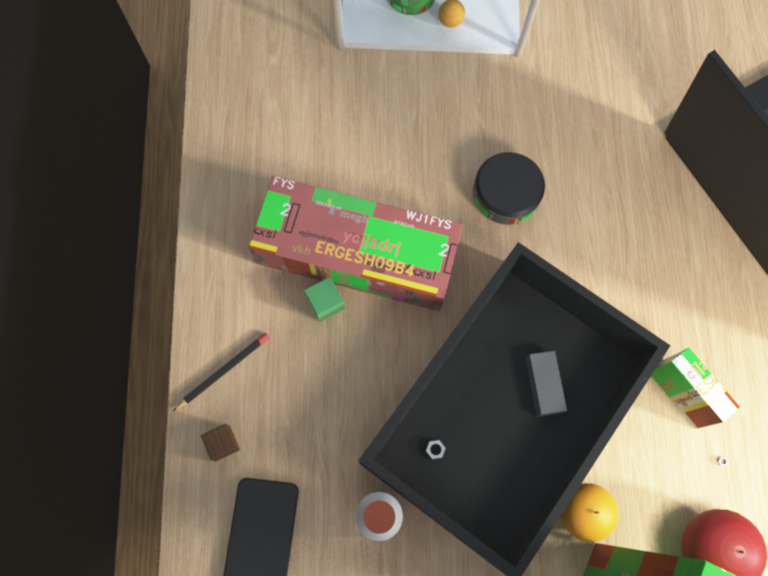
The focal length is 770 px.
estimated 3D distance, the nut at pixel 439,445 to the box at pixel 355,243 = 0.248 m
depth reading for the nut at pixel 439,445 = 0.865 m
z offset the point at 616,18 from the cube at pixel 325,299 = 0.147 m
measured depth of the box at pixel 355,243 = 0.880 m
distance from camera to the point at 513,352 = 0.905 m
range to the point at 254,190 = 0.961 m
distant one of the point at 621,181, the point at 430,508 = the point at 621,181
